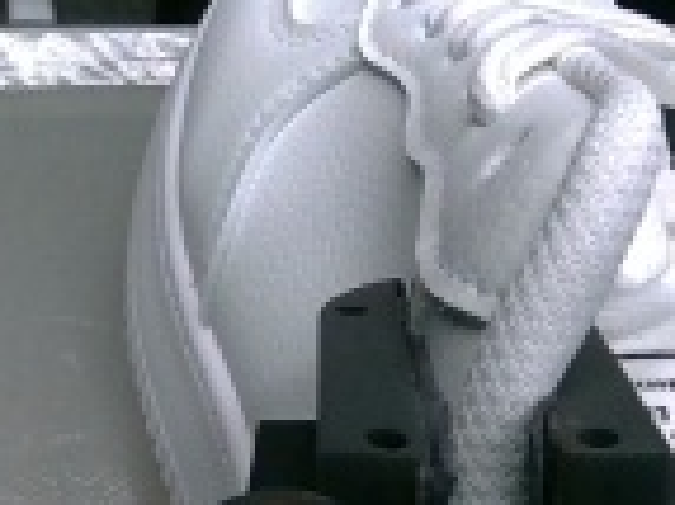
| deeper object, the point at (488, 394) vs the point at (2, 450) | the point at (2, 450) |
| the point at (148, 110) depth estimate | 26.0 cm |
| distant one of the point at (663, 318), the point at (129, 479) | the point at (129, 479) |
| estimated 3D distance, the point at (129, 479) to the point at (2, 450) | 2.4 cm |
| the point at (346, 233) ↔ the point at (488, 394) distance | 5.9 cm |
| the point at (148, 110) to the point at (663, 318) straight line | 16.8 cm |
| farther object (the point at (346, 233) | the point at (601, 464)) | the point at (346, 233) |
